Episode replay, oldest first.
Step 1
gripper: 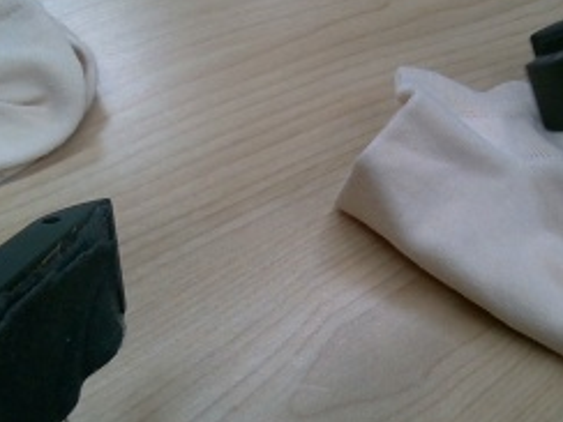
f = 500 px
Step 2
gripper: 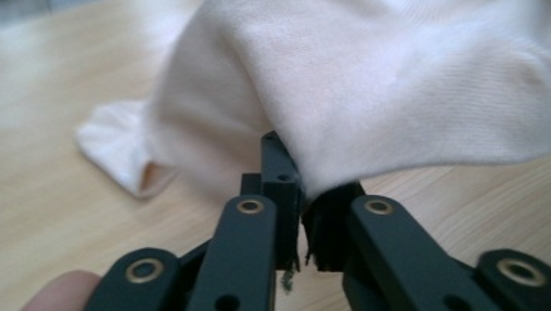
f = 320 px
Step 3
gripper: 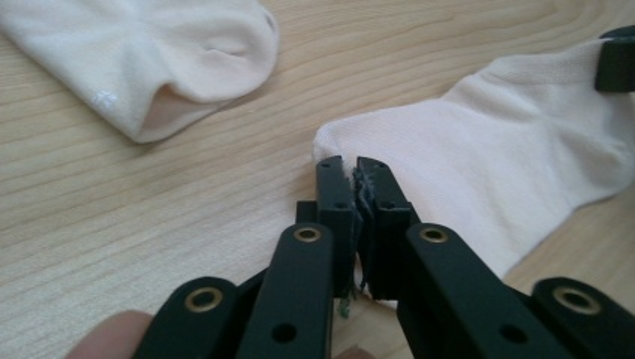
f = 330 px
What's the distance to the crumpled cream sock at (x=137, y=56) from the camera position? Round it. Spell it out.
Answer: Five inches
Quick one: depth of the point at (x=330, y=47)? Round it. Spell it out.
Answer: Seven inches
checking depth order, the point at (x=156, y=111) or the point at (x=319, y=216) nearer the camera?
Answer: The point at (x=319, y=216)
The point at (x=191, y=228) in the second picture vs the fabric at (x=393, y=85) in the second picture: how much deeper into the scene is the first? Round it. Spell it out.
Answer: Four inches
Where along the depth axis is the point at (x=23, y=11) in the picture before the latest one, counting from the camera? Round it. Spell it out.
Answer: Fifty-one inches
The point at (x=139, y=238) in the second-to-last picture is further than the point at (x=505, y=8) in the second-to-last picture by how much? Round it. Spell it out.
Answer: Four inches
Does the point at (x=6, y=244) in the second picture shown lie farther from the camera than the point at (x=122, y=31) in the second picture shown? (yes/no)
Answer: No
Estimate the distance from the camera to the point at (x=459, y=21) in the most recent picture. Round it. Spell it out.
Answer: Nine inches
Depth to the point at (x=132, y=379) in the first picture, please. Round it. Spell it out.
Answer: Five inches
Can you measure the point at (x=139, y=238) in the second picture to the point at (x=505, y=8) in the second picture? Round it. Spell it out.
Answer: Seven inches
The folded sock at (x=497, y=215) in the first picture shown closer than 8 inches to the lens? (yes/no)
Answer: Yes
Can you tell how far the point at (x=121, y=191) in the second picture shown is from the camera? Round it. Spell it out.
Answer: Eight inches
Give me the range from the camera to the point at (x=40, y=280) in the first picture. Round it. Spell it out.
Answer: Three inches
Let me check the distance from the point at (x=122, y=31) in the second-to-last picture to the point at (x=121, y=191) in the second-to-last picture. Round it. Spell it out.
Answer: Nine inches
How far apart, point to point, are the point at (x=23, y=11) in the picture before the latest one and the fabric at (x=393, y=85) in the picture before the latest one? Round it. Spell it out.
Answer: Sixty-eight inches
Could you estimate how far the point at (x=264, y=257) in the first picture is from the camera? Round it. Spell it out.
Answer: Six inches
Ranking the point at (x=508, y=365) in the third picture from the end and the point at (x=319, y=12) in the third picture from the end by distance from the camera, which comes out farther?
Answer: The point at (x=319, y=12) in the third picture from the end
